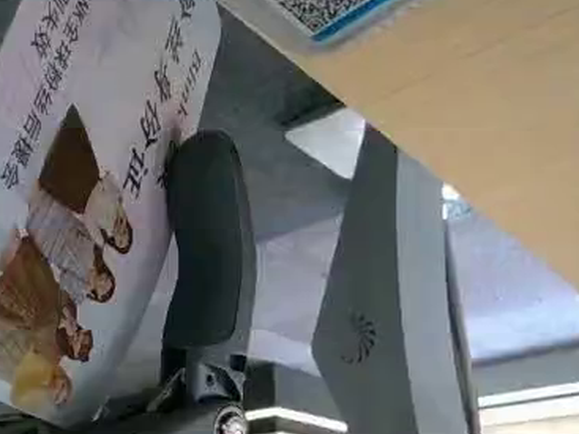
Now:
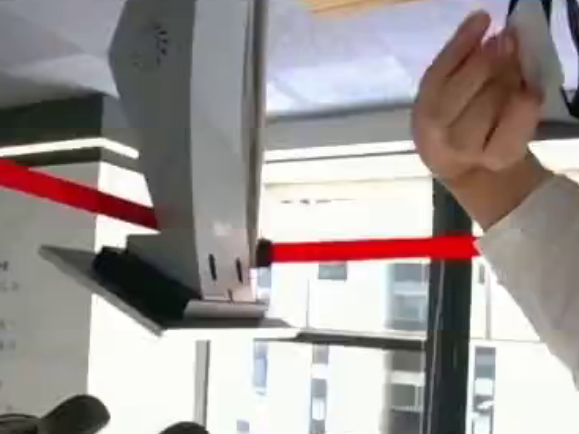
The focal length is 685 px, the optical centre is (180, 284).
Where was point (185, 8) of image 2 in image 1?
[389, 298]
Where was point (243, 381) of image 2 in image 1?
out of view
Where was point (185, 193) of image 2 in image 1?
out of view
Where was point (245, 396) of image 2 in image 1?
out of view
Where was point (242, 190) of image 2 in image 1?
out of view
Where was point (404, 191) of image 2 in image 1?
out of view
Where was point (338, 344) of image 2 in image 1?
out of view
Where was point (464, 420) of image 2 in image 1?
out of view
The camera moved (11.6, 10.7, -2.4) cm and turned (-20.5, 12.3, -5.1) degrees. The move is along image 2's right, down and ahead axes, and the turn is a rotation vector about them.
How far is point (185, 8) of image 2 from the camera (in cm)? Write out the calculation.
Same point in image 1: (389, 298)
Lens distortion: small
Without the rotation = (389, 298) rotated by (20.5, -12.3, 5.1) degrees = (251, 61)
Parallax in x = 251 - 185 = 66 px
Pixels from centre = 251 - 180 = 71 px
Depth = (focal length * move right - pixels from centre * move ahead) / parallax = (685 * 11.6 - 71 * (-2.4)) / 66 = (7946 - (-170.4)) / 66 = 8116.4 / 66 = 123.0 cm
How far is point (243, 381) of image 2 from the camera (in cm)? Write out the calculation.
Same point in image 1: out of view, so can't triangulate
Depth ≈ 378.8 cm
